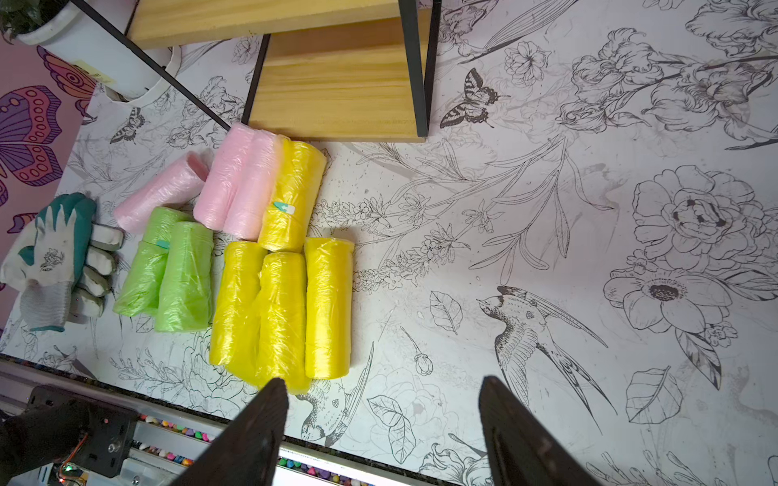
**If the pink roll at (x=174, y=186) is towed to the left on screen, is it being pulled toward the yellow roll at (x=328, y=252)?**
no

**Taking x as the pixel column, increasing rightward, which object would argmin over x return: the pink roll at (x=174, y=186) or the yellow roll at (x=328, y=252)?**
the pink roll

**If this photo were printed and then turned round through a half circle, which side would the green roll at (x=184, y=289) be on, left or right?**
right

